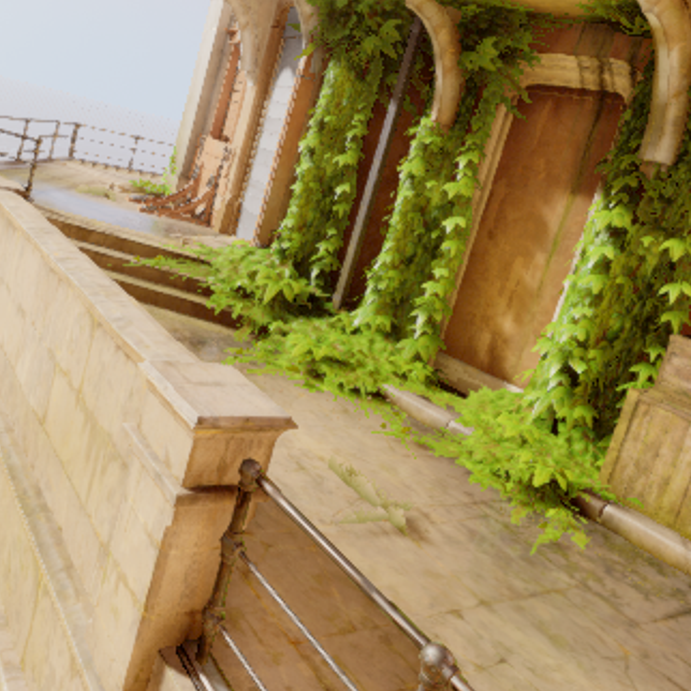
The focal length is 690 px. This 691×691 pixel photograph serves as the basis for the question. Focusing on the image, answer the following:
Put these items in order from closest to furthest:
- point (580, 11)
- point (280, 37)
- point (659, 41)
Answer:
point (659, 41)
point (580, 11)
point (280, 37)

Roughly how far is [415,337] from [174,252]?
11.2ft

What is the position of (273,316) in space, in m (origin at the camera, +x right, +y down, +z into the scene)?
(-0.95, -0.40, 8.89)

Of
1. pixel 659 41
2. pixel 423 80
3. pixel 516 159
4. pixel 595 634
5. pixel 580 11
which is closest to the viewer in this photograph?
pixel 595 634

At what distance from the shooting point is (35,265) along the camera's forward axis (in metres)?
5.28

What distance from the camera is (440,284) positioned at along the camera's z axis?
8.34 m

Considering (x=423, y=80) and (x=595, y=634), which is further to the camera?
(x=423, y=80)

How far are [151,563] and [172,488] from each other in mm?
443

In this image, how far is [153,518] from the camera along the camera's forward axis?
3286 mm

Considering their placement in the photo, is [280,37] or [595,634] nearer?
[595,634]

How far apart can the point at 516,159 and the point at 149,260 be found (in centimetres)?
477

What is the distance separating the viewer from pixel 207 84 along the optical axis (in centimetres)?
1347

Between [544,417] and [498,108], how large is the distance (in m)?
3.43

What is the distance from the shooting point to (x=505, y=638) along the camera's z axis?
15.0 feet

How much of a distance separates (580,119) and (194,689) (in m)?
6.76

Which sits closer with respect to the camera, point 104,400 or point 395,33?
point 104,400

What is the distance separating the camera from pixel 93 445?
4.12 meters

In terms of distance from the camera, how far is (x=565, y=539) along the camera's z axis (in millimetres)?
6139

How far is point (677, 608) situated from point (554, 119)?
4800mm

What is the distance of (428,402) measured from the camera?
7.91 meters

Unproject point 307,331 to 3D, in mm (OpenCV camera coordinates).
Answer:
(-502, -211, 8717)

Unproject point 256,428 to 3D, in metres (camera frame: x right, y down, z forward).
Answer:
(-0.41, 0.35, 3.17)

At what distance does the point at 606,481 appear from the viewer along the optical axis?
6.96m
